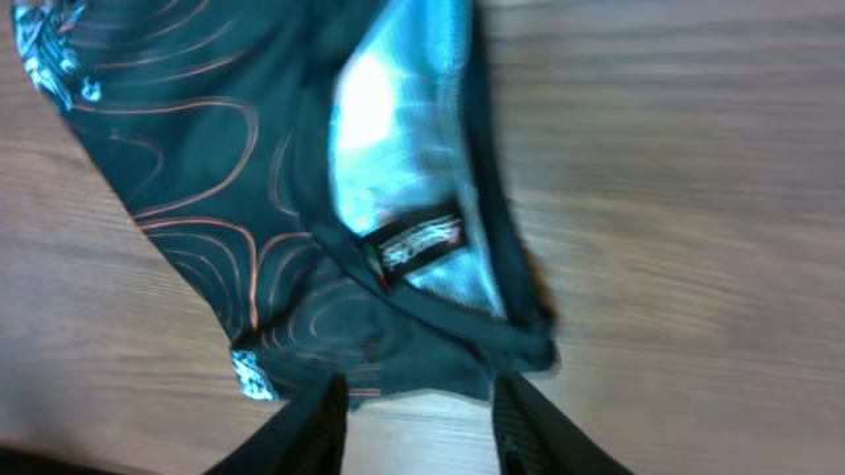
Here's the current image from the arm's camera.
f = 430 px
Prompt: Distance, please: fingertips to the black woven label. (Unit: metres) Reply in plain English.
Response: Something like 0.126 metres.

